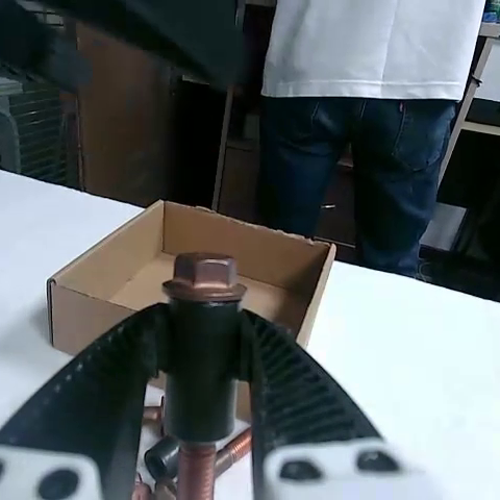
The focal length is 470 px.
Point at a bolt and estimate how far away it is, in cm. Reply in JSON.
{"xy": [205, 276], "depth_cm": 12.5}
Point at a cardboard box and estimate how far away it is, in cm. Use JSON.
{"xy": [118, 276], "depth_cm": 37.0}
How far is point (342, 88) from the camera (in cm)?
84.5
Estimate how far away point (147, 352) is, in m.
0.116
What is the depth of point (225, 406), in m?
0.134
